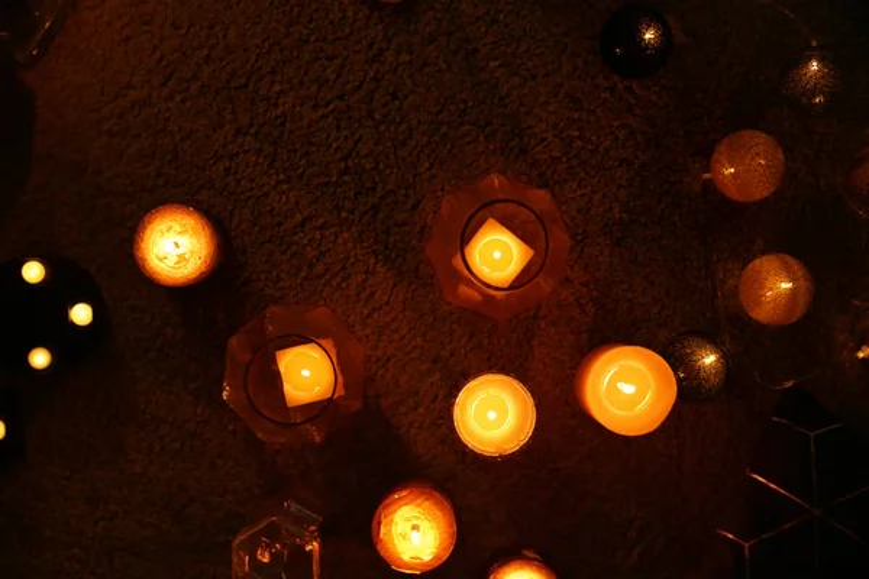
the dark ornament ball at (813, 81), width
Answer: I'd say 0.059 meters.
Estimate the distance from the camera to the glass candle holder at (498, 246).
Answer: 0.945 meters from the camera.
What's the minimum gripper opening that fits around the glass candle holder at (498, 246)?
Answer: 0.121 meters or so.
Need depth of the dark ornament ball at (813, 81) from the camera.
Answer: 0.952 meters or so.
